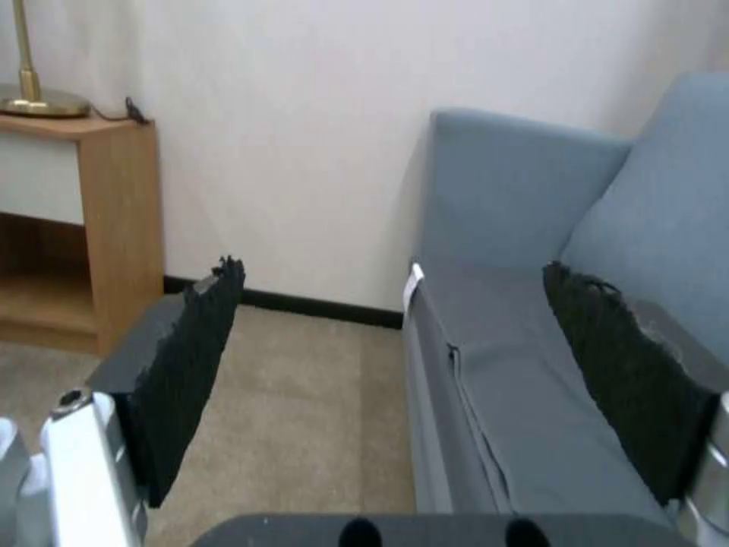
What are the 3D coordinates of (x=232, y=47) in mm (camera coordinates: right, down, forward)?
(-386, -493, 1061)

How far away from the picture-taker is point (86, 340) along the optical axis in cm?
94.6

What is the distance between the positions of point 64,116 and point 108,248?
10.10 inches

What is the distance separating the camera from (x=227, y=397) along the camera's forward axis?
3.007ft

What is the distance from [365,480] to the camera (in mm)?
790

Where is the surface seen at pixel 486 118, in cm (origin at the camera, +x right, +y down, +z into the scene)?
(32.1, -31.4, 98.6)

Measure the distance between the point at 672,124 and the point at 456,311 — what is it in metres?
0.598

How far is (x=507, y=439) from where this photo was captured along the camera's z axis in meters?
0.448

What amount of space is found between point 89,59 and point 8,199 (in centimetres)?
41.3

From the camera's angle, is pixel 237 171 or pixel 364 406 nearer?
pixel 364 406

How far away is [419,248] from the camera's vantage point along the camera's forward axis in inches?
42.29

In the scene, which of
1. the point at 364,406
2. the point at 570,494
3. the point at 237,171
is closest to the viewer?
the point at 570,494

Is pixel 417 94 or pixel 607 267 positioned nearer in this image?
pixel 607 267

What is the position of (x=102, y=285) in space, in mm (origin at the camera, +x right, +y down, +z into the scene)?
(-669, 20, 931)

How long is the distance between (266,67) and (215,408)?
2.372ft

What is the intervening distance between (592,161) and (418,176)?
0.473 m

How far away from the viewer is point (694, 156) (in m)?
0.724

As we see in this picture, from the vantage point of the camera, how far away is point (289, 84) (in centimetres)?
108.6

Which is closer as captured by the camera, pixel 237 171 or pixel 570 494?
pixel 570 494

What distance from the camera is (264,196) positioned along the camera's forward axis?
1.167m

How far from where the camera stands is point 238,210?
3.870 ft

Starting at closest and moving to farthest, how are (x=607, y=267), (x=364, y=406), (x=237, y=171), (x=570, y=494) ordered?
(x=570, y=494) → (x=607, y=267) → (x=364, y=406) → (x=237, y=171)

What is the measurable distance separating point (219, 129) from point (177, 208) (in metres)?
0.243
